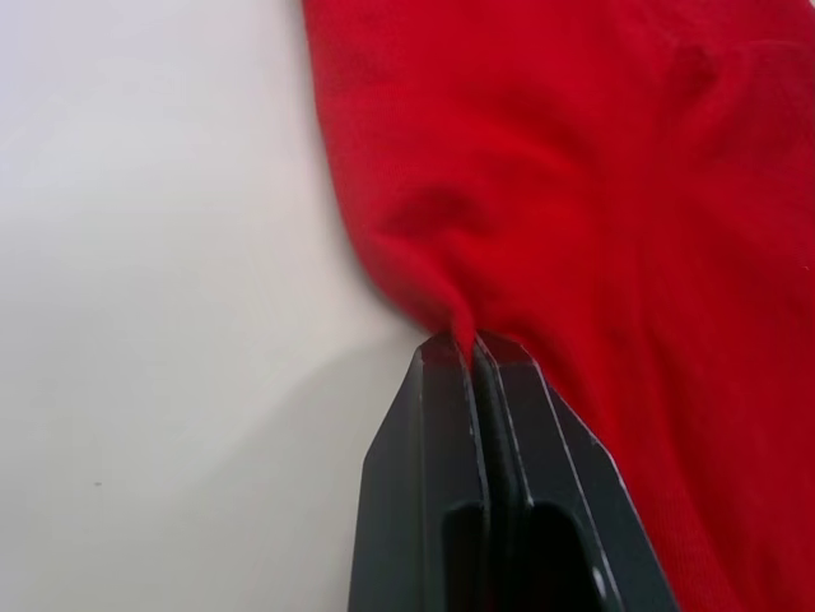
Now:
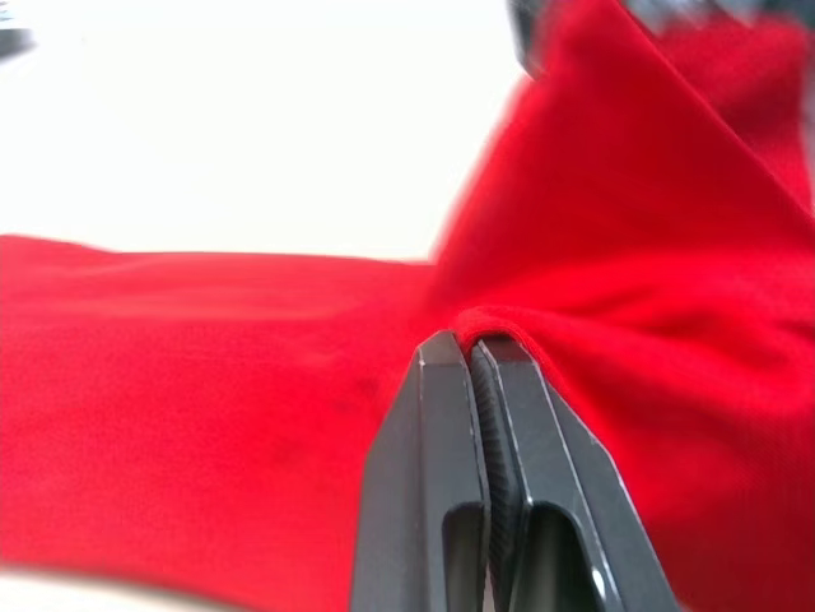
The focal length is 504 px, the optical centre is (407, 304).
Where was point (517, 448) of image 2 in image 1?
on the gripper
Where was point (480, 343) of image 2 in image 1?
on the gripper
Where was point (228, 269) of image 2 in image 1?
out of view
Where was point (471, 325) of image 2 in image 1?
moved
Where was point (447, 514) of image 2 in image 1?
on the gripper
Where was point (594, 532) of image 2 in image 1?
on the gripper
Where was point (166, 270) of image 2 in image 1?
out of view
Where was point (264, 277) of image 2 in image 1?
out of view
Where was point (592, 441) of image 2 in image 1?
on the gripper
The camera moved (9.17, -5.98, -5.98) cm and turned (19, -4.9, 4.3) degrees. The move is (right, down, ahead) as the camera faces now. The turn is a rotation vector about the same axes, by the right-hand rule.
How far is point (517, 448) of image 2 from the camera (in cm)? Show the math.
In image 1: it moves with the camera, so can't triangulate
Depth: about 6.2 cm
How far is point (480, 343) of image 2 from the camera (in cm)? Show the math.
In image 1: it moves with the camera, so can't triangulate
Depth: about 8.3 cm
